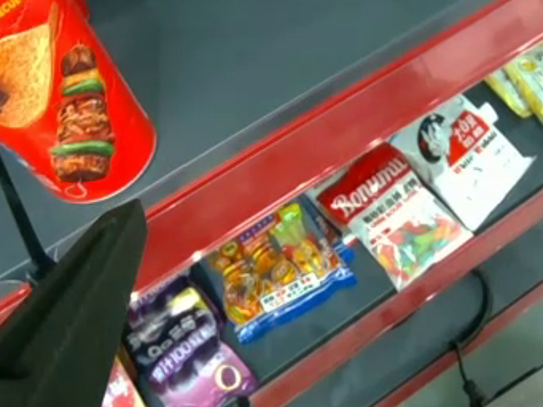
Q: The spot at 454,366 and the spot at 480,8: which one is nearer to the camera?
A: The spot at 480,8, I think.
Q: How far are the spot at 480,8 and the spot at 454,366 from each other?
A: 85.0 cm
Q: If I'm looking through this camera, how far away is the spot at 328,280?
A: Its depth is about 62.9 cm.
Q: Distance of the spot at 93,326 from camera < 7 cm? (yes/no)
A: No
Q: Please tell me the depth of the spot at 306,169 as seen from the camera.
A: The camera is 29.5 cm from the spot at 306,169.
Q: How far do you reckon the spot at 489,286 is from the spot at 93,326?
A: ~103.1 cm
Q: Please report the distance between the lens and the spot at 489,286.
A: I'd say 100.4 cm.
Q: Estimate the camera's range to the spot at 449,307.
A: It's 101.0 cm away.
